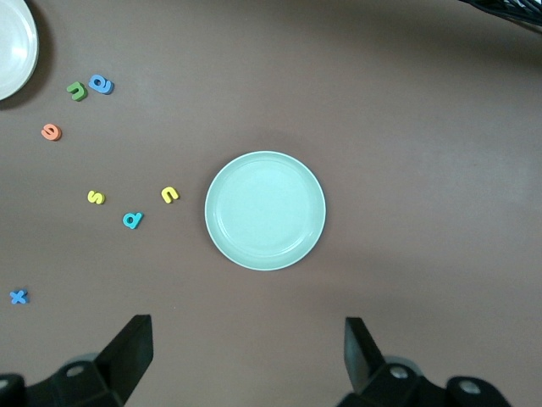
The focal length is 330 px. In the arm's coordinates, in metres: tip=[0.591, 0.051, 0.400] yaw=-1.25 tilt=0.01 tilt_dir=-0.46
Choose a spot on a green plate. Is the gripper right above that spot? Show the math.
Green plate: at (266, 210)
Going straight down, the gripper lands at: (262, 215)
Offset right in the image ≈ 0.007 m
Offset up in the image ≈ 0.008 m
Image right, in the arm's axes = (cos(yaw), sin(yaw)) = (cos(-1.25), sin(-1.25)) = (0.315, -0.949)
Image up, in the arm's axes = (-sin(yaw), cos(yaw)) = (0.949, 0.315)
Move = offset right * image right + offset up * image up = 0.007 * (0.315, -0.949) + 0.008 * (0.949, 0.315) = (0.010, -0.004) m
Target = tip + move = (0.591, 0.051) + (0.010, -0.004) = (0.601, 0.047) m
Distance to move = sqrt(0.010^2 + (-0.004)^2) = 0.011 m
Lined up (within 0.02 m)? 0.011 < 0.02, so yes
